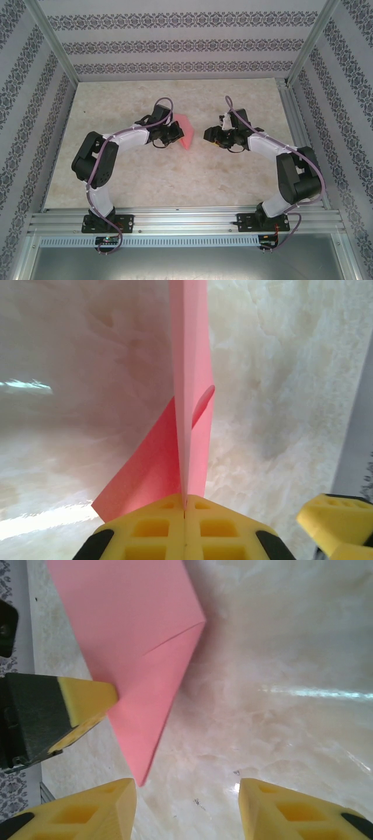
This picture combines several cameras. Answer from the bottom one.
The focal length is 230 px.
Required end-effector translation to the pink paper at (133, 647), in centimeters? 3.8 to the left; 3.6 up; 9.8 forward
